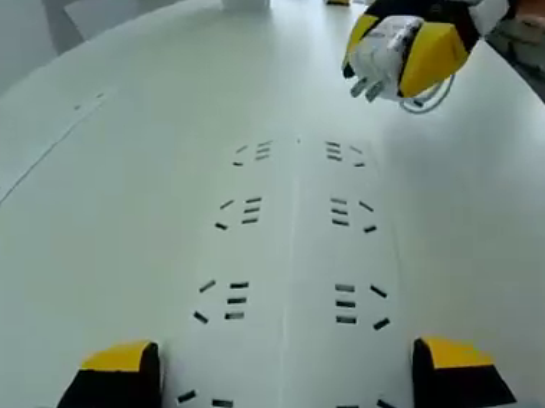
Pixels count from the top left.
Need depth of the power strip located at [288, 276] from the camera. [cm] Maybe 11.0 centimeters.
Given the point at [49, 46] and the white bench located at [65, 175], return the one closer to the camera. The closer one is the white bench located at [65, 175].
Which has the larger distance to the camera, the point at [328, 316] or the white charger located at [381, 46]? The white charger located at [381, 46] is deeper.
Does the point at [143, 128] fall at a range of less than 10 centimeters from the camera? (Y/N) N.
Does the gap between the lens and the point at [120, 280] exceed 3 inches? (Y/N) Y.
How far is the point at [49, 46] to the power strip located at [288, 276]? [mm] 2476 millimeters or so.
